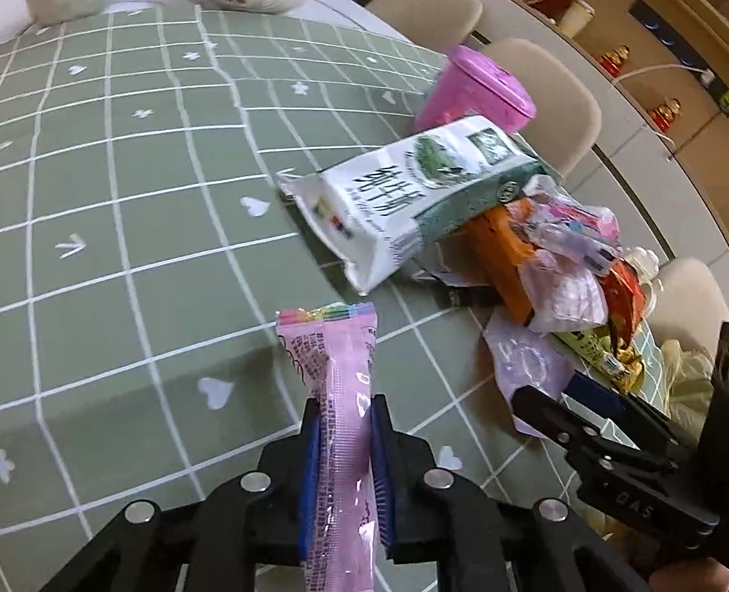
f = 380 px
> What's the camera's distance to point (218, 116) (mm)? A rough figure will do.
~216 millimetres
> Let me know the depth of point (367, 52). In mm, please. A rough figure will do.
~391 millimetres
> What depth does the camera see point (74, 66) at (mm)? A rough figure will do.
~186 millimetres
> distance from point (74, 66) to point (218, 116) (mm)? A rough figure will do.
~147 millimetres
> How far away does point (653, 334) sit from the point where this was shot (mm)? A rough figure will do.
~465 millimetres
